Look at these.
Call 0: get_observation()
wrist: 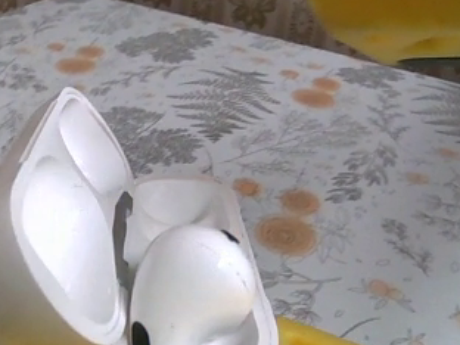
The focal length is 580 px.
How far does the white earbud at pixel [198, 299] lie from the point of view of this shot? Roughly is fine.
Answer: Around 7 cm.
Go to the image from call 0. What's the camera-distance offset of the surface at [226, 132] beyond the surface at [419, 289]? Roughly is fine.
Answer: Around 13 cm.
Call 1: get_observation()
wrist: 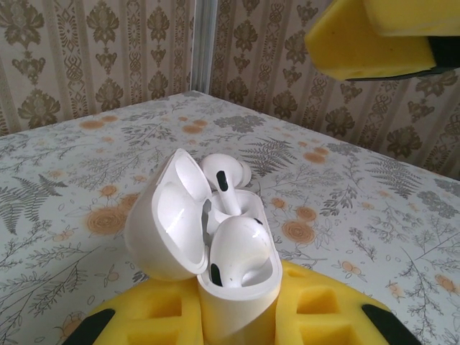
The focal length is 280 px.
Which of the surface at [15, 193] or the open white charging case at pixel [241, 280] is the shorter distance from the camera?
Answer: The open white charging case at pixel [241, 280].
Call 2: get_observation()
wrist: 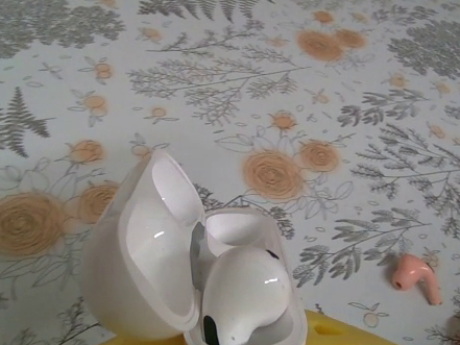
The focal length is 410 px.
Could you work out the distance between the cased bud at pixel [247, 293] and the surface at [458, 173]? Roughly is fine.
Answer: Around 29 cm.
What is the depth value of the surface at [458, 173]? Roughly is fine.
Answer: Around 30 cm.
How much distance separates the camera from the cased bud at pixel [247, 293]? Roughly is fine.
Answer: Around 6 cm.
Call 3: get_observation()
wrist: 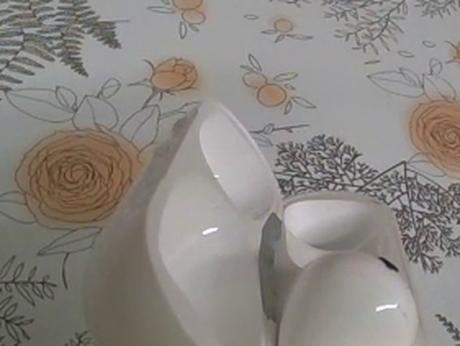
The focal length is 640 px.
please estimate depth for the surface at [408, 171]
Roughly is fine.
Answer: Around 24 cm.
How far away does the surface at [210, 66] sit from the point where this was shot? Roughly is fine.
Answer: Around 26 cm.
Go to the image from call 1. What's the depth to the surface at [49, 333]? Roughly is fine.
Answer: Around 20 cm.
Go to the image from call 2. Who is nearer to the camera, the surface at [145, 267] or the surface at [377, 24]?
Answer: The surface at [145, 267].
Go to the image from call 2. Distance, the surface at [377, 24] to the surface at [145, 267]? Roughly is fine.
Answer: Around 44 cm.
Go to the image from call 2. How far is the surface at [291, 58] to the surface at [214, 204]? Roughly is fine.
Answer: Around 18 cm.
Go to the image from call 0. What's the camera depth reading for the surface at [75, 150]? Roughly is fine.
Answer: Around 9 cm.
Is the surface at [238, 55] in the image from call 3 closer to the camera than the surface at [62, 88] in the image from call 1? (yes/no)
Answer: Yes.
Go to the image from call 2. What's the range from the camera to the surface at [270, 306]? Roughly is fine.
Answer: Around 7 cm.
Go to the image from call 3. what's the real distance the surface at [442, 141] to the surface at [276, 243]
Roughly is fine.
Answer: Around 19 cm.
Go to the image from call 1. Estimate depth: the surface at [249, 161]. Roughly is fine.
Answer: Around 47 cm.
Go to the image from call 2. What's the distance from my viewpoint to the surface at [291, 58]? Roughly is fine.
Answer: Around 36 cm.
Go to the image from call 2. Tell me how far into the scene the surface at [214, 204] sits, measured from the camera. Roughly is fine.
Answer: Around 24 cm.
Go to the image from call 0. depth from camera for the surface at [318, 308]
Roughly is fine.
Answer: Around 33 cm.
